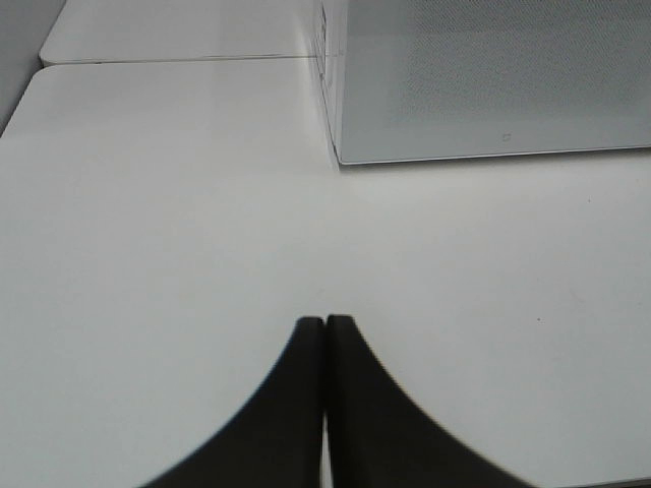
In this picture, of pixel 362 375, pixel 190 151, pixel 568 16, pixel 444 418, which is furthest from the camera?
pixel 190 151

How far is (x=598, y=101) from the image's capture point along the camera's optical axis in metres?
0.482

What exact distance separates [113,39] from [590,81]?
612mm

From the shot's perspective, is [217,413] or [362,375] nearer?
[362,375]

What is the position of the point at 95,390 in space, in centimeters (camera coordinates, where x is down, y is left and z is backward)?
(12.2, 16.5, -36.5)

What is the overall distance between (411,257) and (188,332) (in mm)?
200

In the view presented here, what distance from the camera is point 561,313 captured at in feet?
1.342

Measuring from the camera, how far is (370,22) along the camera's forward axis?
400 mm

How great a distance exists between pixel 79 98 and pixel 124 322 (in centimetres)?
34.6

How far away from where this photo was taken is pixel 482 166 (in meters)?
0.532

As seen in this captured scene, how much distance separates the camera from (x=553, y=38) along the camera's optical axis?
1.404 feet

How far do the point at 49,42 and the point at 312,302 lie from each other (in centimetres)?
57.5

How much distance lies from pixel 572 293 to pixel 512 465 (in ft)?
0.522

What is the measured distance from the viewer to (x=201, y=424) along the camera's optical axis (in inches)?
13.69

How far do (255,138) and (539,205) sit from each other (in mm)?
306

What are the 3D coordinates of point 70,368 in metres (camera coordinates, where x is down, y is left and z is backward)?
(0.109, 0.188, -0.377)

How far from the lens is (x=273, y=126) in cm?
58.1

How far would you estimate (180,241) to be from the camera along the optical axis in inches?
18.21

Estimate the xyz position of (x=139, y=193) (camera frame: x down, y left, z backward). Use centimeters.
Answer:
(-2.8, 18.4, -50.5)

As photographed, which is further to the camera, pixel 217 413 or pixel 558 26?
pixel 558 26

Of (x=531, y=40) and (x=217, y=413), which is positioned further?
(x=531, y=40)

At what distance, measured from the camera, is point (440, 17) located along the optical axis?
0.405 m

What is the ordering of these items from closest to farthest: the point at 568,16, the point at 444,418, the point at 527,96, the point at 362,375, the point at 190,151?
1. the point at 362,375
2. the point at 444,418
3. the point at 568,16
4. the point at 527,96
5. the point at 190,151
